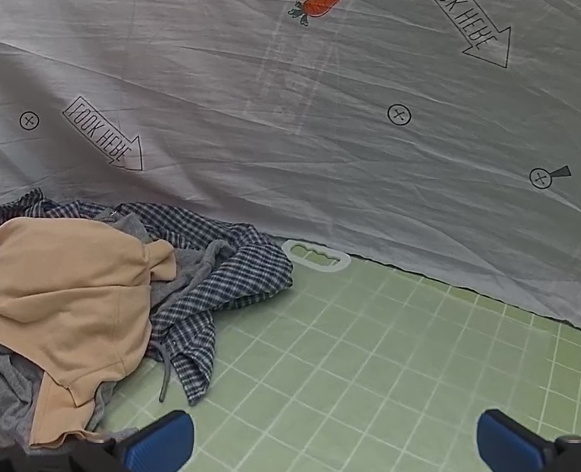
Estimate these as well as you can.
Q1. The beige garment located at (63, 295) is how far from the point at (434, 192), in meters?
A1. 0.447 metres

Q2. What depth would a depth sensor at the camera report for the beige garment located at (63, 295), in meters?
A2. 0.393 metres

Q3. Is the point at (184, 291) farther from the camera than the point at (130, 166)? Yes or no?
A3. no

Q4. Distance of the point at (515, 253) from the lens, in meters?
A4. 0.517 metres

Q5. depth of the point at (434, 192)
Measure in meters.
A5. 0.543 metres

Q6. Report the depth value at the point at (137, 276). Measure in meters.
A6. 0.440 metres

Q7. What's the camera's distance to the point at (510, 15), in meters?
A7. 0.396 metres

Q8. Estimate the camera's range to the point at (5, 203). Measure in meters.
A8. 0.530 metres

